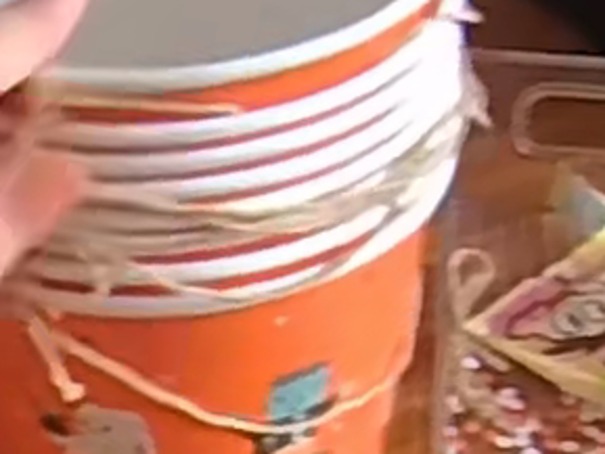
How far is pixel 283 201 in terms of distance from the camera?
37.4 cm

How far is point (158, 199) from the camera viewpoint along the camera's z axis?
357 millimetres

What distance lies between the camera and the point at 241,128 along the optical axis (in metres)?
0.358

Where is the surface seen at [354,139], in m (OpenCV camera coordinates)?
(0.013, -0.022, 0.378)

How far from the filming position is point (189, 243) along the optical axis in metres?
0.370

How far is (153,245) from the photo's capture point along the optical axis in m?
0.366

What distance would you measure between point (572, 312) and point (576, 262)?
1.45 inches

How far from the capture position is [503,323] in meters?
0.566

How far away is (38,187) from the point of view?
12.48 inches

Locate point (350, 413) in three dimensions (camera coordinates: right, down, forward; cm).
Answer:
(1.4, 5.4, 44.3)

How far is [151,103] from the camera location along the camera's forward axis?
35.1 cm

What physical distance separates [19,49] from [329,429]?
162 mm

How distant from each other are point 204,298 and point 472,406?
0.185 meters

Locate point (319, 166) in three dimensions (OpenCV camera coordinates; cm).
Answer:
(0.4, -1.5, 37.5)

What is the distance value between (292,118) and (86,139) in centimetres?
4.9

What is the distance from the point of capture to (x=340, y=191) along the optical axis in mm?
380
